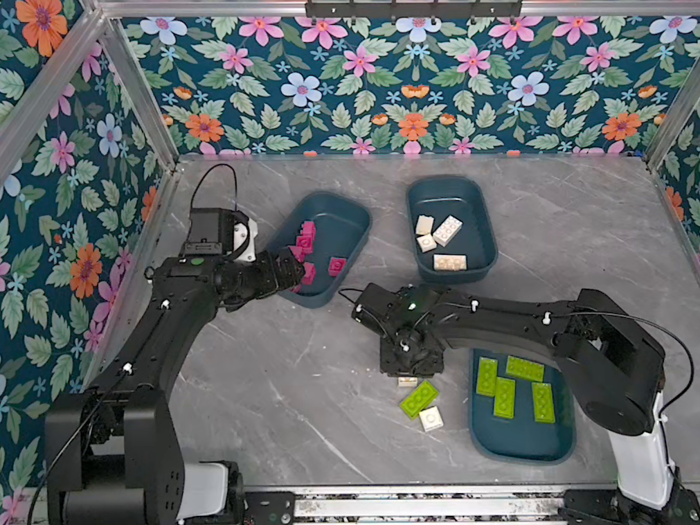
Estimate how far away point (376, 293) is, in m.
0.735
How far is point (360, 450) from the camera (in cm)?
82.1
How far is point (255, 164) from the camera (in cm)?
121.3
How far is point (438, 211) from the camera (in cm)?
109.6
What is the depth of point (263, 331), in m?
0.949
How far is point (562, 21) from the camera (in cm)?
99.6
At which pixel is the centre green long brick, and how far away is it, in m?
(488, 375), 0.884 m
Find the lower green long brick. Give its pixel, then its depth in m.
(425, 393), 0.870 m
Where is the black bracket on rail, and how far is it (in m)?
(394, 11), 0.933 m
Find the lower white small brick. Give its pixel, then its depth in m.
(431, 419), 0.837 m
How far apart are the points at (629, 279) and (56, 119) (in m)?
1.100
